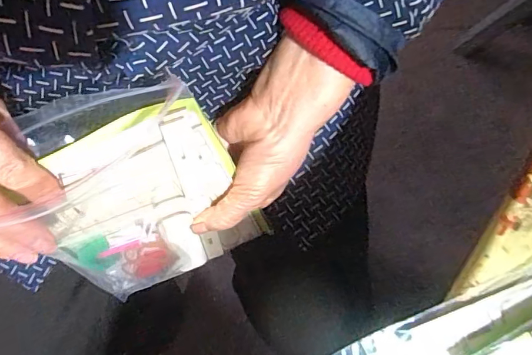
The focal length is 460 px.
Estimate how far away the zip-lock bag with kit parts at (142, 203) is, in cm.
33.3
